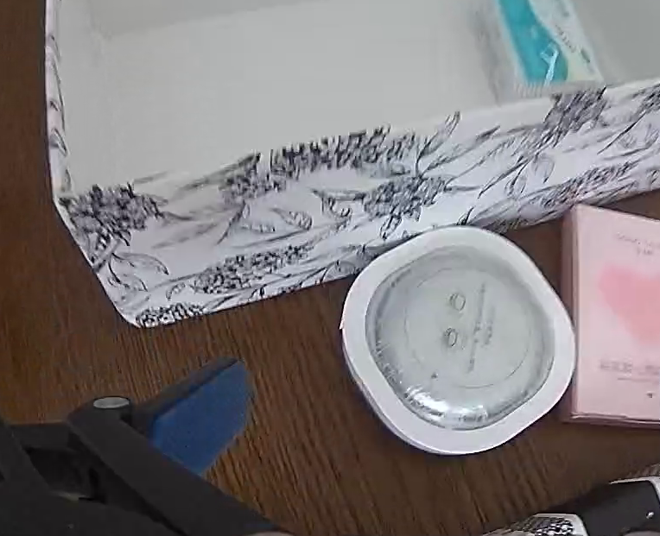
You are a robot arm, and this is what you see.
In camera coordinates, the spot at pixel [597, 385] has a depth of 9.0in.
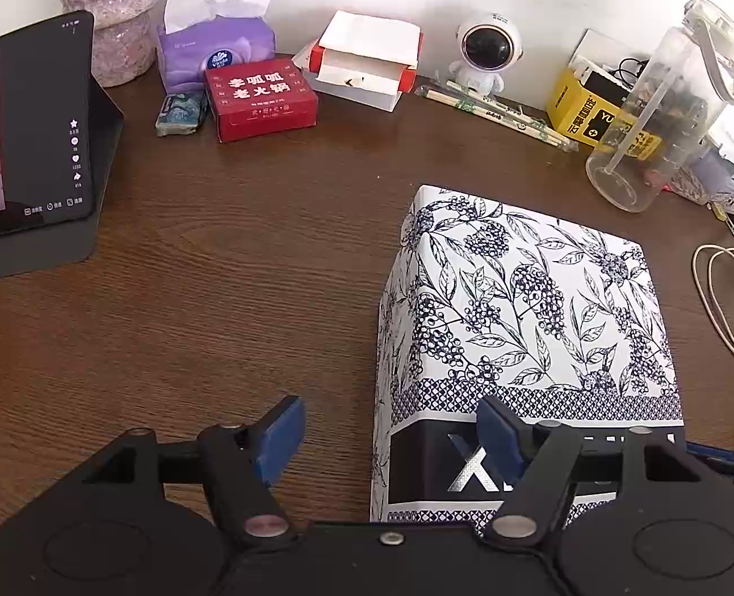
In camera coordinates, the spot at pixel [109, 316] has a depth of 10.6in.
